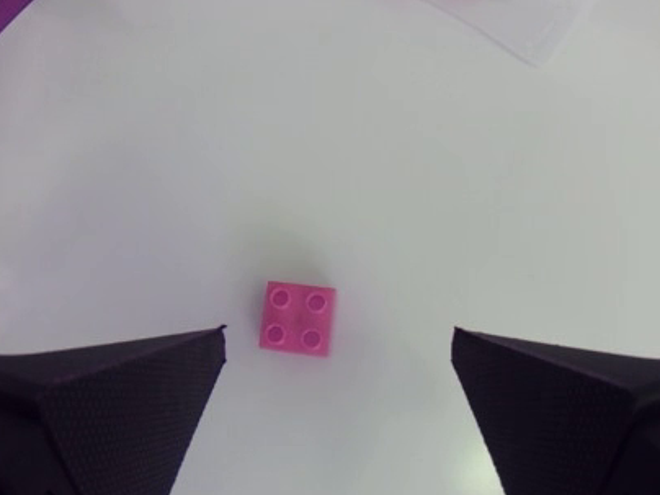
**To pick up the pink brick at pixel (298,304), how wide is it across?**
~0.031 metres

